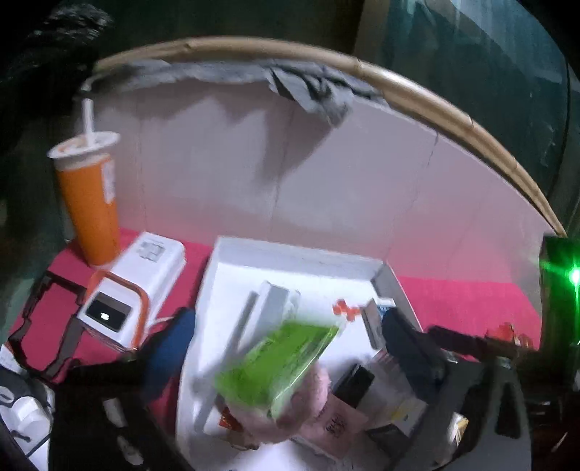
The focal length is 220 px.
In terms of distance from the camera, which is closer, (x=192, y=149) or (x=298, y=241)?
(x=192, y=149)

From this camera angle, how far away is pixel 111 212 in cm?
20.1

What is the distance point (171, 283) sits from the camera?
23.4 cm

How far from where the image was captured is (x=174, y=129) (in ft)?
0.730

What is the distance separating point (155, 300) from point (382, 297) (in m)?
0.300

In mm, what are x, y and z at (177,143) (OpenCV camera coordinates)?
(-137, -122, 233)

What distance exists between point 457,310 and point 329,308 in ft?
0.896

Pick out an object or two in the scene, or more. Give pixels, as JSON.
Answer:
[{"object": "straw", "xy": [88, 124]}, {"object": "blurred green packet", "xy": [279, 362]}]

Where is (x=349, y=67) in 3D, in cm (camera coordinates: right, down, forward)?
(7.4, -21.3, 20.4)

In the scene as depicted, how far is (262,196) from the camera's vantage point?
282mm

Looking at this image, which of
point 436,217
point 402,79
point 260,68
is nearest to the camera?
point 260,68

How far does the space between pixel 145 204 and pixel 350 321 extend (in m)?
0.329

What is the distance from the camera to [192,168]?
0.254 metres

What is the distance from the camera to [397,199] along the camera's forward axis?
0.942 ft

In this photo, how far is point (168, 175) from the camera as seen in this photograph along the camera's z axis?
25.6 centimetres

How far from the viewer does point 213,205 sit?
0.286m

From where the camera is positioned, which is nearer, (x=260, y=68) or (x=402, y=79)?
(x=260, y=68)

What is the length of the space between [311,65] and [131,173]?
273mm
